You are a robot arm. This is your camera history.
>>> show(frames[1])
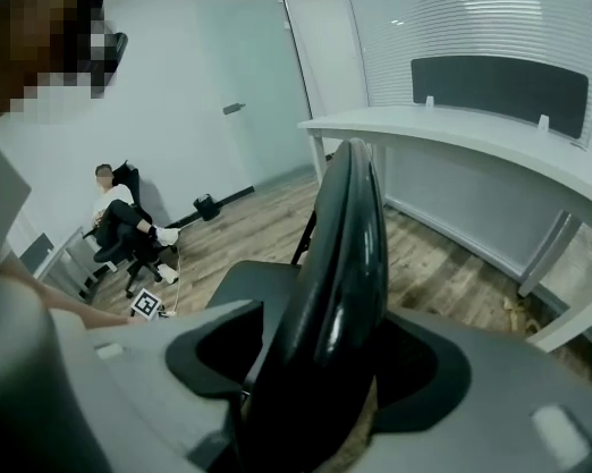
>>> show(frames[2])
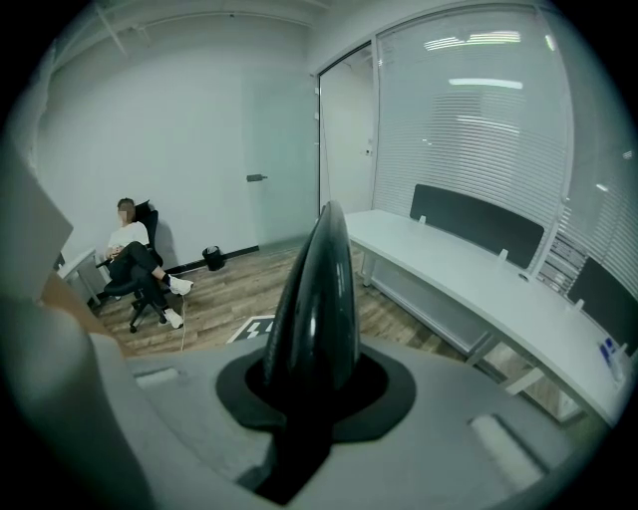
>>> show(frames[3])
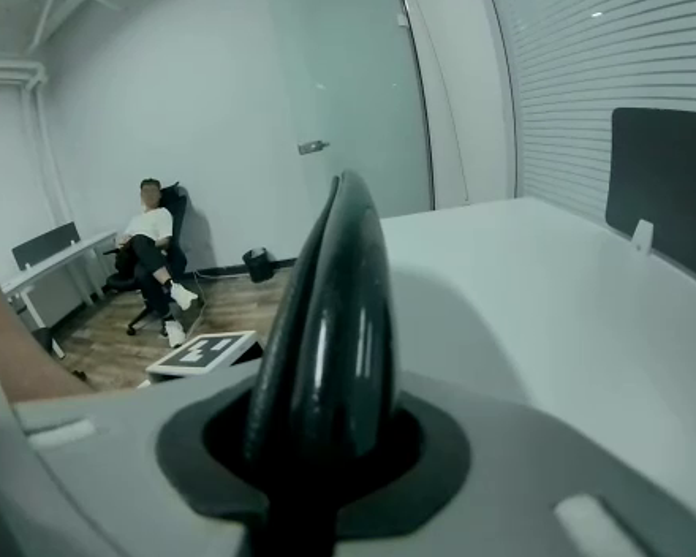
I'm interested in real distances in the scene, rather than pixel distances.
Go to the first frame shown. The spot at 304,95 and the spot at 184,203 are 1.83 metres apart.
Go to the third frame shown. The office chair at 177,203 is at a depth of 1.64 metres.
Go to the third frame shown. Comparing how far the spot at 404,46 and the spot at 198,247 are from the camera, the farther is the spot at 198,247.
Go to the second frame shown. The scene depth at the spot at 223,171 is 1.36 metres.
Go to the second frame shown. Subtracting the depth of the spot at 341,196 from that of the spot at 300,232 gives -0.38 metres.
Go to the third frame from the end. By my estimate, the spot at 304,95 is 1.49 metres from the camera.
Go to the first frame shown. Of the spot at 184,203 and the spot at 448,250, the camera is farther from the spot at 184,203.
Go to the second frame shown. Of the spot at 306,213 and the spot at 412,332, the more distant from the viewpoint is the spot at 306,213.
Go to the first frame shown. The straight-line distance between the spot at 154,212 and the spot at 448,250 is 2.79 metres.
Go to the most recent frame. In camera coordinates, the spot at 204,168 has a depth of 1.62 metres.
